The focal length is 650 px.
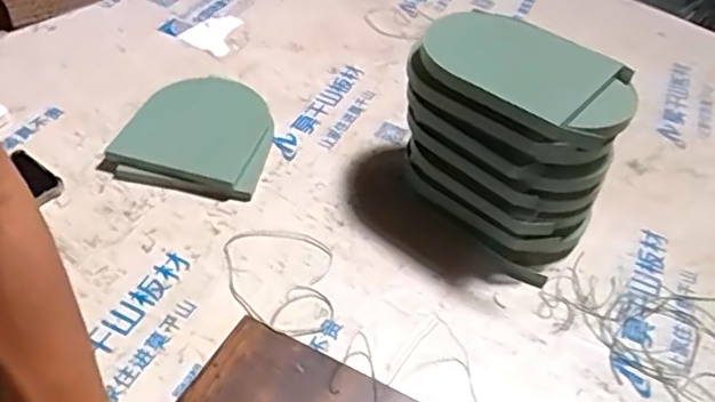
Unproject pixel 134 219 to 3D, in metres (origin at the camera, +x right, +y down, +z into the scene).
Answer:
(-0.231, 0.019, 0.674)

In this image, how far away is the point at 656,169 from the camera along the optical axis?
2.626 ft

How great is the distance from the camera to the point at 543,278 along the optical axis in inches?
25.85

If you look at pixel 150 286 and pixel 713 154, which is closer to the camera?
pixel 150 286

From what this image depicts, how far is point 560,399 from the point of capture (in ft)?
1.874

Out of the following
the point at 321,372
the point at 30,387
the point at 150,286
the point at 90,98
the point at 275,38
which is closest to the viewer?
the point at 30,387

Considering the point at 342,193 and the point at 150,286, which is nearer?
the point at 150,286

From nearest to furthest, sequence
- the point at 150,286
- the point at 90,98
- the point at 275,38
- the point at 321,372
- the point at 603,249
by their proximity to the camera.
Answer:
the point at 321,372, the point at 150,286, the point at 603,249, the point at 90,98, the point at 275,38

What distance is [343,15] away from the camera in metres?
1.027

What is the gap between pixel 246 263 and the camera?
25.38 inches

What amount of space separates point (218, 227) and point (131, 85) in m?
0.283

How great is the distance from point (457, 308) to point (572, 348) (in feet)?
0.365

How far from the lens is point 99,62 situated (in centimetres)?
86.9

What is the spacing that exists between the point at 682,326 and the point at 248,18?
28.00 inches

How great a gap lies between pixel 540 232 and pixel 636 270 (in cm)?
12.9

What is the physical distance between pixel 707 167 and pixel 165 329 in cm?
67.0

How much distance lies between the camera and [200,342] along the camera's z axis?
57.5 cm

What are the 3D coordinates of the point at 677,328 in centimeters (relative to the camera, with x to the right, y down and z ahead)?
(31.1, 12.3, 63.3)

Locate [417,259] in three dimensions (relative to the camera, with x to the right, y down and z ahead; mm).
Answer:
(62, 61, 674)

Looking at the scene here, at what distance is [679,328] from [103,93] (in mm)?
707

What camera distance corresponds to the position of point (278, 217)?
0.701 meters

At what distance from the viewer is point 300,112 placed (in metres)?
0.836
